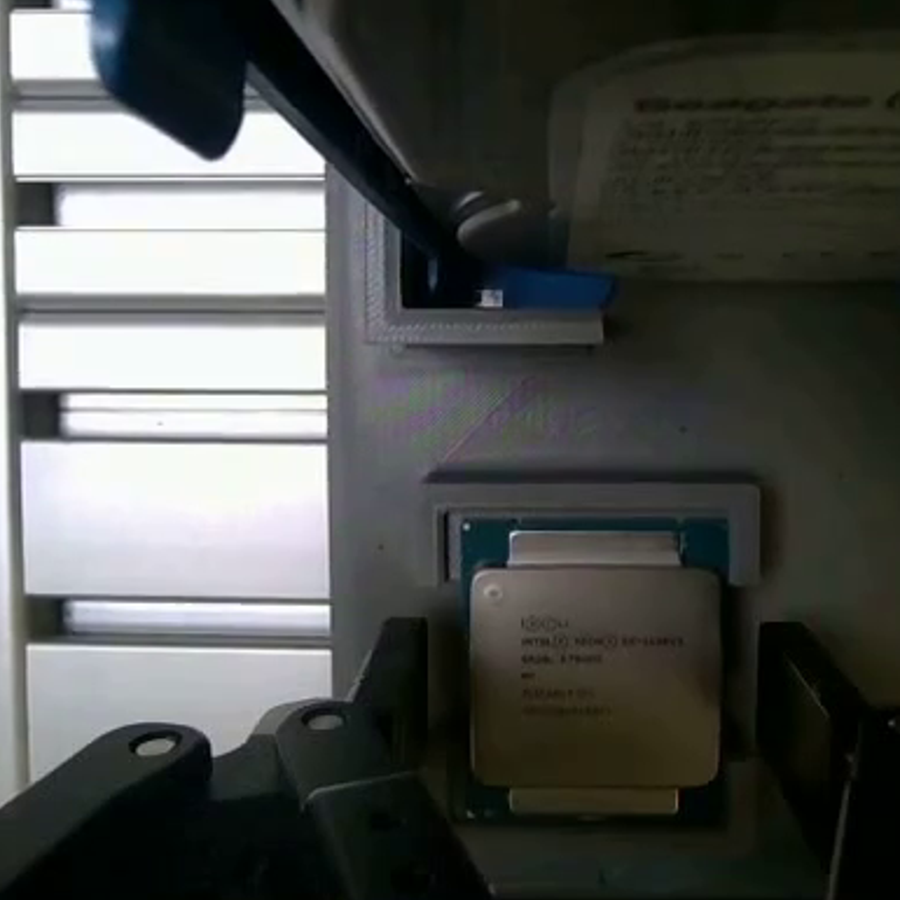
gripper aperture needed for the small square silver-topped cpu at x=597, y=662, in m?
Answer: Looks like 0.041 m.
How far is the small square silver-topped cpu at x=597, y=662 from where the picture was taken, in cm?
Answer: Maybe 14.9 cm.
